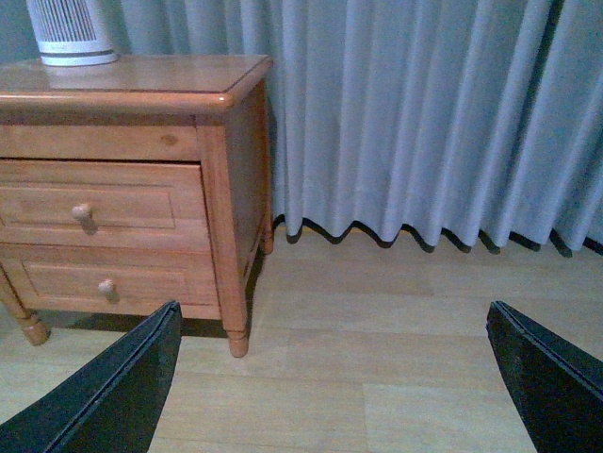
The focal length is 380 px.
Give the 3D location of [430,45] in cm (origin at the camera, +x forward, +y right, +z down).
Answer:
(81.7, 28.1, -40.6)

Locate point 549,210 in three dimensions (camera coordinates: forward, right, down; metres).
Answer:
(0.987, 0.658, -0.053)

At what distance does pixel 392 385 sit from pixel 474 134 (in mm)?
636

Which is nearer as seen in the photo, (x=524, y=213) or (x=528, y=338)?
(x=528, y=338)

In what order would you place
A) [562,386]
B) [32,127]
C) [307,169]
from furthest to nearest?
[307,169]
[32,127]
[562,386]

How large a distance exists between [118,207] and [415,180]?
2.430ft

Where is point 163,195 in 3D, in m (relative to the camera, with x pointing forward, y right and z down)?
(0.547, -0.202, -0.051)

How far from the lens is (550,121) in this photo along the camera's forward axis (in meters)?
0.887

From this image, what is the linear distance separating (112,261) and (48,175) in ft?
0.527

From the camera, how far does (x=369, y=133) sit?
0.944m

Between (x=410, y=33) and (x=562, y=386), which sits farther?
(x=410, y=33)

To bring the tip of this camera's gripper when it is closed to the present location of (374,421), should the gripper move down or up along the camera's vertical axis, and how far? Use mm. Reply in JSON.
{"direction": "down", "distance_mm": 299}

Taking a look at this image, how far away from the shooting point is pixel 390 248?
1.075 m

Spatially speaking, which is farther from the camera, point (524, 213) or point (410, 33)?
point (524, 213)

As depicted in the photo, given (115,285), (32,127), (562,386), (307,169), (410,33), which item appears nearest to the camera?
(562,386)

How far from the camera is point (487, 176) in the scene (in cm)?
94.3

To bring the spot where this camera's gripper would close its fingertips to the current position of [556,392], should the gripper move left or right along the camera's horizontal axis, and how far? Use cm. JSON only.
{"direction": "right", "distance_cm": 4.5}

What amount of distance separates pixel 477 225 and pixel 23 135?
1.013 meters

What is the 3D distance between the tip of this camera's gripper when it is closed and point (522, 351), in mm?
46

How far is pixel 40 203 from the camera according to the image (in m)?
0.562

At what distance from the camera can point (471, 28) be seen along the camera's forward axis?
0.771 meters

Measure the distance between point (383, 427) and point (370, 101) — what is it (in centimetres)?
69.8

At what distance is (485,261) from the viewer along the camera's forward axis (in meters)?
1.027

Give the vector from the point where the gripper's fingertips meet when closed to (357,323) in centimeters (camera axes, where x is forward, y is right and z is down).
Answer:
(73.0, 11.5, 18.1)

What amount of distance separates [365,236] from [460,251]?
273mm

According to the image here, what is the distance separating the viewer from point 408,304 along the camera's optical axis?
0.882 m

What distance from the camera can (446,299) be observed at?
0.894m
